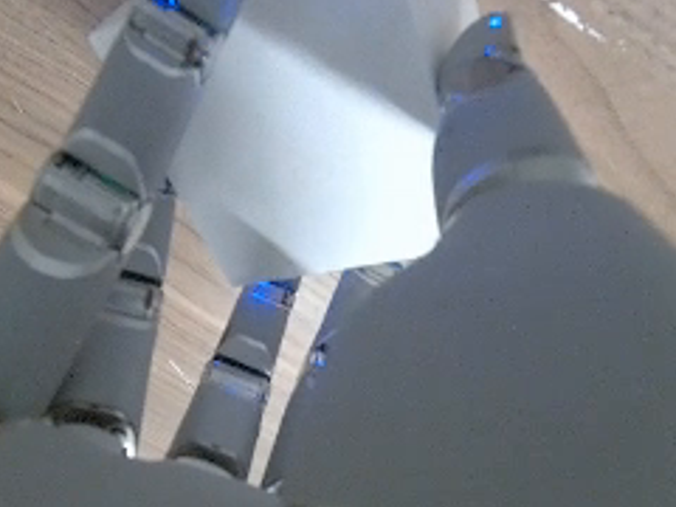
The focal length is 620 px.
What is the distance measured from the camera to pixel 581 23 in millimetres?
170

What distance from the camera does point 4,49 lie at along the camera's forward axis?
22.3cm

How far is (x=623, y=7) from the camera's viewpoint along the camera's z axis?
0.541 ft

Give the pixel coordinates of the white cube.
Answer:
(328, 102)

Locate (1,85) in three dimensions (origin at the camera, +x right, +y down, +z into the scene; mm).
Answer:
(-125, -56, 233)

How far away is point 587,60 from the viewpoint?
0.174 meters

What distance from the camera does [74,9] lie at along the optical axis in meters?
0.207

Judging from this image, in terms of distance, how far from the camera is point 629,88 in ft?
0.576

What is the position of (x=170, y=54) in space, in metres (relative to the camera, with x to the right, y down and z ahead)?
(-0.028, -0.030, 0.106)

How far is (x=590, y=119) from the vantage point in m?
0.183

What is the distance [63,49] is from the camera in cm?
21.6
